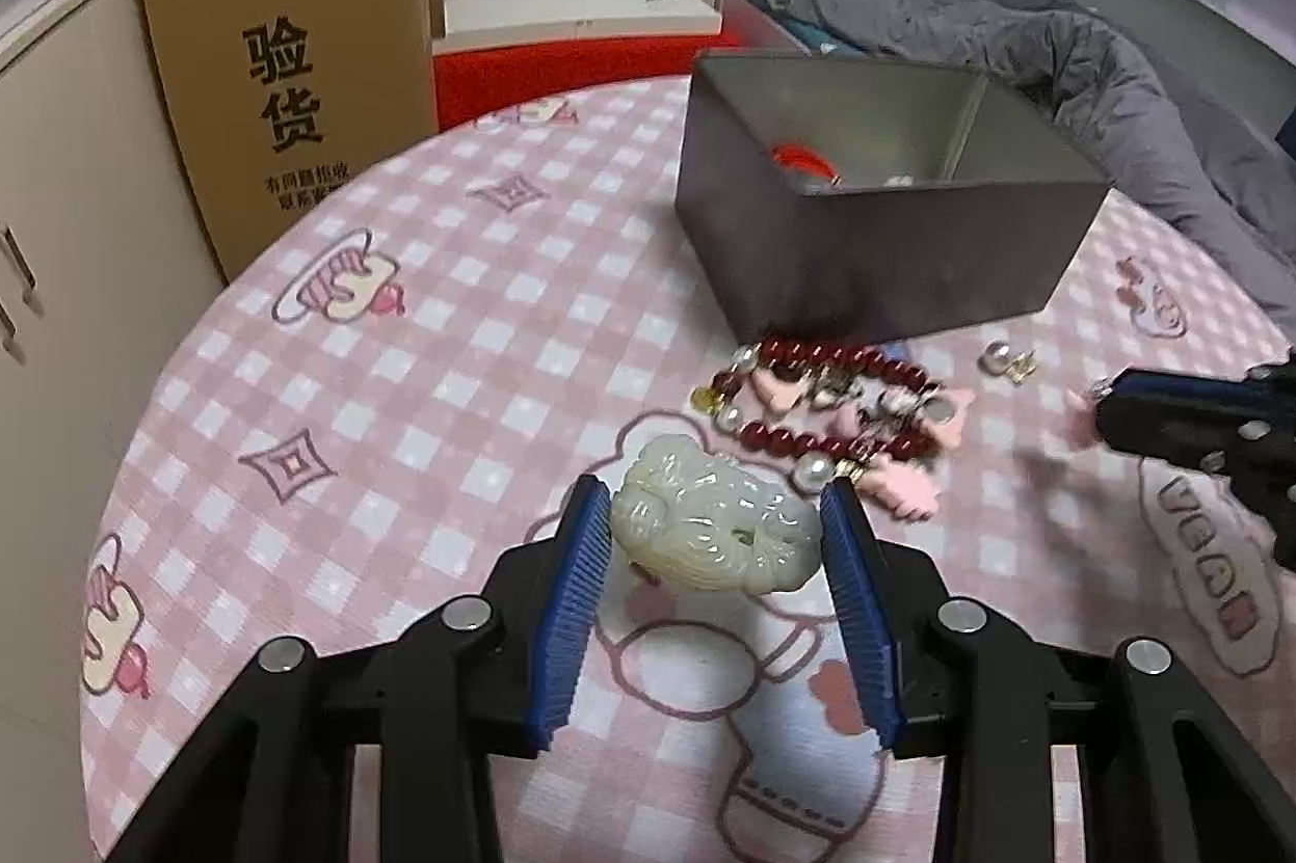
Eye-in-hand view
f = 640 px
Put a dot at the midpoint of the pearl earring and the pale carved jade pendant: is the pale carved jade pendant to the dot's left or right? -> left
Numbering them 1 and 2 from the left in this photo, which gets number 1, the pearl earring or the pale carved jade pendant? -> the pale carved jade pendant
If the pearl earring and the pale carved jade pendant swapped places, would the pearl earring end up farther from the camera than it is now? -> no
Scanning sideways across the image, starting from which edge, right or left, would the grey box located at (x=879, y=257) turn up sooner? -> right
